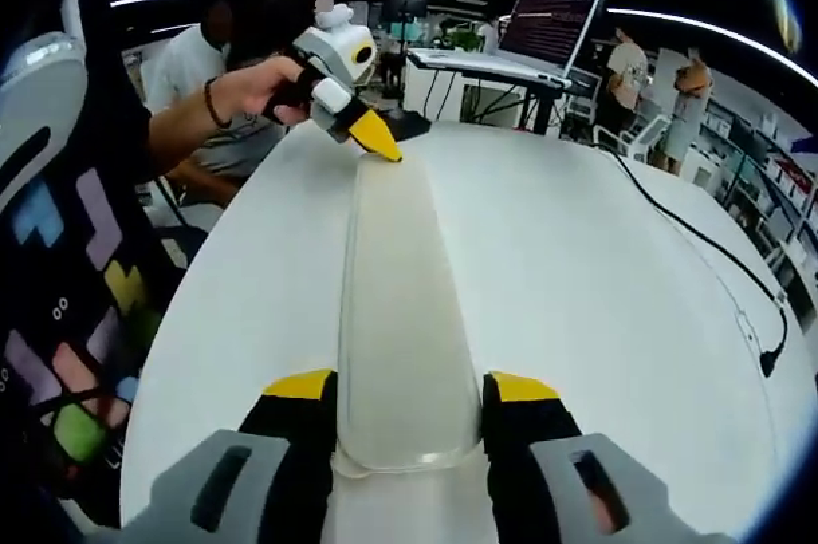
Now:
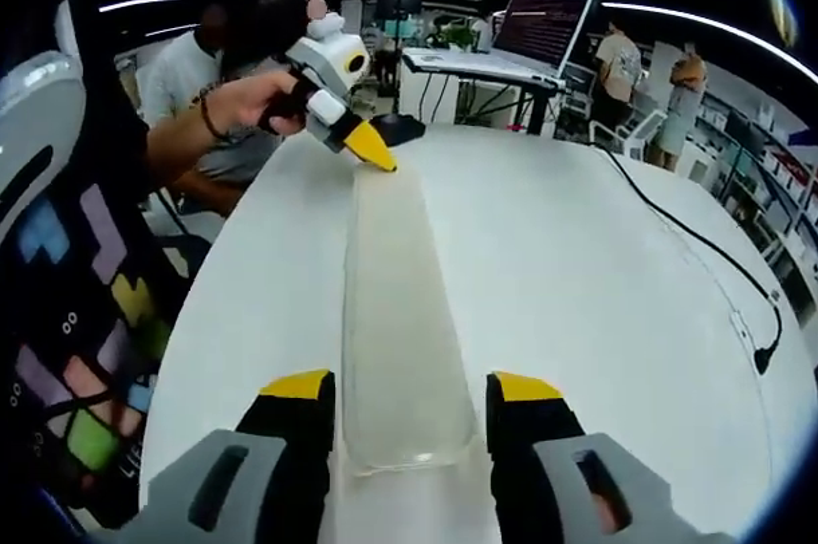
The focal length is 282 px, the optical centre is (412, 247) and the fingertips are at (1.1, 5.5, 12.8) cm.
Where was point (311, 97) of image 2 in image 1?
[317, 85]
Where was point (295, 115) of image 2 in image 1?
[301, 104]
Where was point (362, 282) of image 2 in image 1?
[364, 275]
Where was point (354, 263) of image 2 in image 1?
[356, 254]
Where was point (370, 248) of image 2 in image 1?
[373, 236]
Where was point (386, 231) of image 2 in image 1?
[390, 219]
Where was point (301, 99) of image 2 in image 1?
[306, 88]
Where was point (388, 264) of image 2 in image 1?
[391, 253]
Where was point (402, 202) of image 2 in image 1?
[408, 193]
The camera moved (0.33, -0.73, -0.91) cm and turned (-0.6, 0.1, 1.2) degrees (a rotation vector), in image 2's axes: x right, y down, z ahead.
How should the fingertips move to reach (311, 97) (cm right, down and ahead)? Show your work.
Match in image 1: (317, 85)
Lens distortion: too large to triangulate
Estimated depth ≈ 21.9 cm
Right of the camera ≈ -9.2 cm
Down from the camera ≈ -13.8 cm
From the fingertips = (right, down, depth) - fingertips = (-9.2, -13.8, 21.9) - (1.1, 5.5, 12.8) = (-10.3, -19.3, 9.1) cm
Would closing now pinch that exact spot? no
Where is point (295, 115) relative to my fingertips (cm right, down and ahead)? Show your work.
Match in image 1: (301, 104)
Lens distortion: too large to triangulate
Estimated depth ≈ 24.6 cm
Right of the camera ≈ -11.8 cm
Down from the camera ≈ -13.4 cm
From the fingertips = (right, down, depth) - fingertips = (-11.8, -13.4, 24.6) - (1.1, 5.5, 12.8) = (-12.9, -18.9, 11.8) cm
Would closing now pinch that exact spot? no
